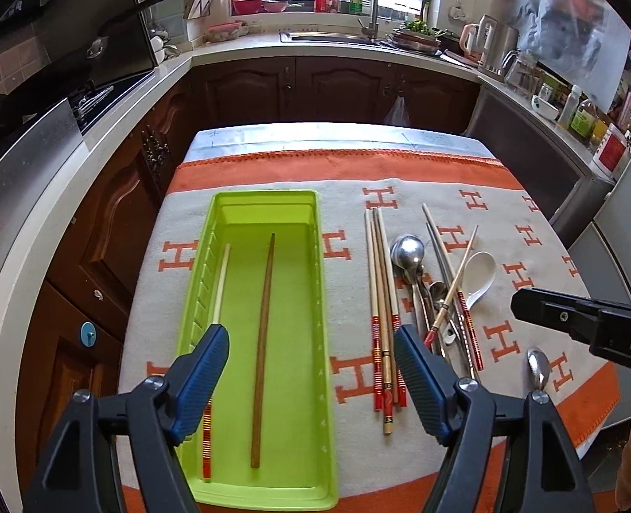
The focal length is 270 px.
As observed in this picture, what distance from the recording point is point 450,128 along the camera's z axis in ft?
3.19

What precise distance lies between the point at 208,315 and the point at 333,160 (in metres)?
0.30

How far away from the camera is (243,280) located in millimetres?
273

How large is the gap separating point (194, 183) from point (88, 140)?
0.720ft

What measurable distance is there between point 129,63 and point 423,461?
1088 millimetres

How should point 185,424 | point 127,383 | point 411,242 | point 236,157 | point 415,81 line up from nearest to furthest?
1. point 185,424
2. point 127,383
3. point 411,242
4. point 236,157
5. point 415,81

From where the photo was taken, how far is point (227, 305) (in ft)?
0.83

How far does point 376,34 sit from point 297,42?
0.54 metres

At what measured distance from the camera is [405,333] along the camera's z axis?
0.356ft

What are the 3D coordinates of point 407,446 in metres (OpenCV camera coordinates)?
(0.080, 0.162, 0.182)

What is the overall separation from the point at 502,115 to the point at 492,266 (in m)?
0.83

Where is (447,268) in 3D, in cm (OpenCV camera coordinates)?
(15.6, 1.4, 29.5)

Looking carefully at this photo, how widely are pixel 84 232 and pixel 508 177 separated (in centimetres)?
78.0

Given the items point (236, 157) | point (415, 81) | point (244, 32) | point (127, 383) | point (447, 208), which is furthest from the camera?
point (244, 32)

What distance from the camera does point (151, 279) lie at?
26.6 centimetres

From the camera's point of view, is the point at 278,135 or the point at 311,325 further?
the point at 278,135

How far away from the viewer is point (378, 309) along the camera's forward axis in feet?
0.86

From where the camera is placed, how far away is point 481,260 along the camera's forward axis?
28.1cm

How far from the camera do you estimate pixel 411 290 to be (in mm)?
281

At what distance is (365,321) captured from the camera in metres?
0.26

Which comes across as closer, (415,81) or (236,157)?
(236,157)

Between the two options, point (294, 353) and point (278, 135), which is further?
point (278, 135)

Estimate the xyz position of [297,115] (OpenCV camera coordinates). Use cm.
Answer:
(-6.2, -51.3, 89.5)
